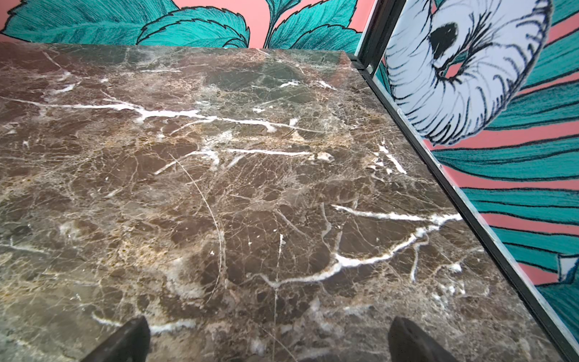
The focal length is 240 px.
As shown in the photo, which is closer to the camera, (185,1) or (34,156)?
(34,156)

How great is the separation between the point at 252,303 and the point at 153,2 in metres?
0.382

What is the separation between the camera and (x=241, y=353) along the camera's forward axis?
0.436ft

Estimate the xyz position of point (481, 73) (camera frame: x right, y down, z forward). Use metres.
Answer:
(0.211, -0.111, 0.297)

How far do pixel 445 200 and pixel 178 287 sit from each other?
237 millimetres

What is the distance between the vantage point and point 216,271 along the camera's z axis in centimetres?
15.8

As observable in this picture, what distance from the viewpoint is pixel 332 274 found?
17.3 centimetres

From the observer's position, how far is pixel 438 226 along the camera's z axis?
0.217 meters

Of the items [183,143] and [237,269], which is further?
[183,143]

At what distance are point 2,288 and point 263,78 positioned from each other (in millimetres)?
300

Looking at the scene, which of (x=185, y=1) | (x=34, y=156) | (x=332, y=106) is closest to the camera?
(x=34, y=156)

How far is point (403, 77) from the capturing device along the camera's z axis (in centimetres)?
40.4

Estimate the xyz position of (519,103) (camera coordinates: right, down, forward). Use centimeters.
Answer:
(22.3, -7.1, 26.3)

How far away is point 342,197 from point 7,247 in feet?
0.805

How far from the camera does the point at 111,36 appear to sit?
1.100 ft

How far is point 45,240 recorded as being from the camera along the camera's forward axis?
0.148 meters

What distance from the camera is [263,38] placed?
39.1 cm

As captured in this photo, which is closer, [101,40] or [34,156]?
[34,156]

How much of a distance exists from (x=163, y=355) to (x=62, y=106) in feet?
0.821

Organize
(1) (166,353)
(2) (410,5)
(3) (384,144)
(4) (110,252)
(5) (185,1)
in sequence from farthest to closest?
(2) (410,5) > (5) (185,1) > (3) (384,144) > (4) (110,252) > (1) (166,353)

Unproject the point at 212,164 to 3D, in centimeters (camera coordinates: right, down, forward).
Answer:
(-7.1, -1.4, 21.5)

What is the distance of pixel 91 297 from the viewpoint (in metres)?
0.133

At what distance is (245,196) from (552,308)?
296mm
